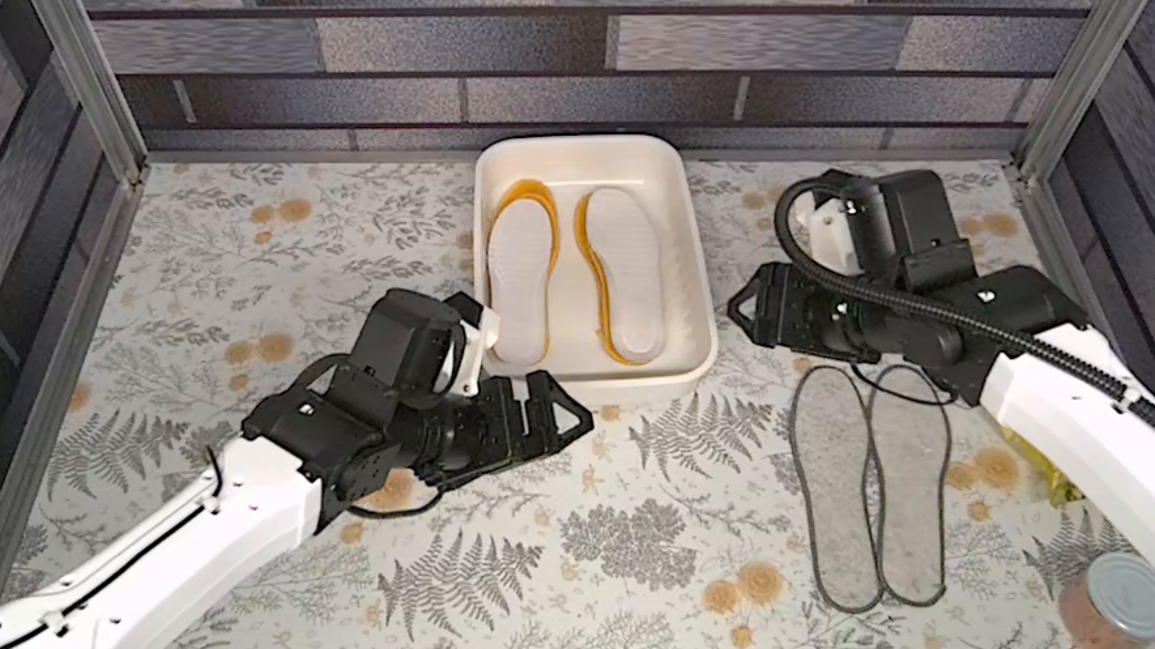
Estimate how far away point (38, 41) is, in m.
1.077
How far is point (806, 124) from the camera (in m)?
1.247
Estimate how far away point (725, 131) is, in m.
1.265
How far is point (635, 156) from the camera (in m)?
1.187
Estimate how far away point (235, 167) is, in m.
1.217
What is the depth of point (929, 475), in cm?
95.0
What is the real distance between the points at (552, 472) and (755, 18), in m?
0.580
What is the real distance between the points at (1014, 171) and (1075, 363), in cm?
82.3
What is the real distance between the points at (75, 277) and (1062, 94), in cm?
123.1
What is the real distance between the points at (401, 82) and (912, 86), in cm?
64.7
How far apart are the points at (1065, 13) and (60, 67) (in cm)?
118.3
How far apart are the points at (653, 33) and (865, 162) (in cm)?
34.0
